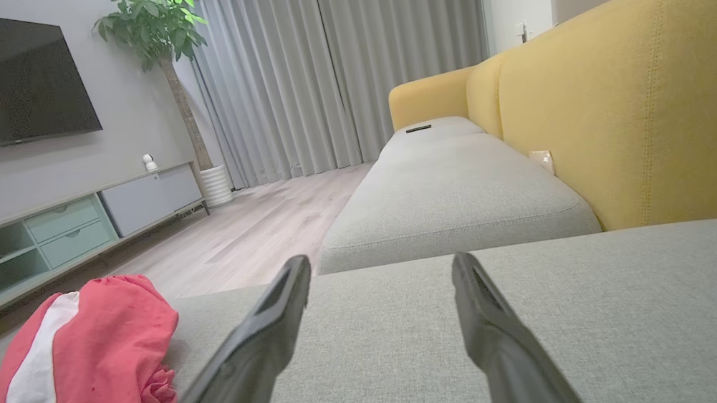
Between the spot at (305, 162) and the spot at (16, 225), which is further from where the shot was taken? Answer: The more distant is the spot at (305, 162).
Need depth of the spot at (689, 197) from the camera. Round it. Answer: Roughly 0.5 meters from the viewpoint.
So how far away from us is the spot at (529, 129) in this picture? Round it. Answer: Approximately 1.1 meters.
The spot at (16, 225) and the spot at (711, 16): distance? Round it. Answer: Looks like 2.6 meters.
